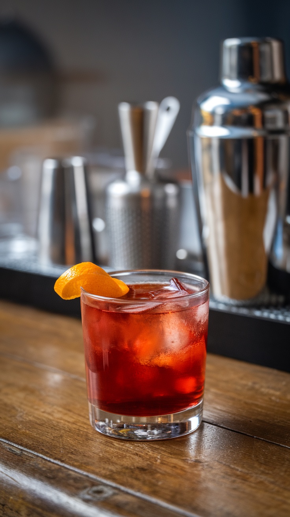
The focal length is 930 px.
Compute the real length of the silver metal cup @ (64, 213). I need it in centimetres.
Roughly 9.9 centimetres
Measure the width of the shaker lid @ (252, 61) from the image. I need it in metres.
Roughly 0.050 metres
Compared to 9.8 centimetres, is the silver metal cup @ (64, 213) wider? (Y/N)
N
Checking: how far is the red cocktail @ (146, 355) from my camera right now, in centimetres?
Roughly 58.2 centimetres
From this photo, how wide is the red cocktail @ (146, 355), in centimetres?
Roughly 7.7 centimetres
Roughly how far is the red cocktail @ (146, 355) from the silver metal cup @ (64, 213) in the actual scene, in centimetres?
Roughly 33.0 centimetres
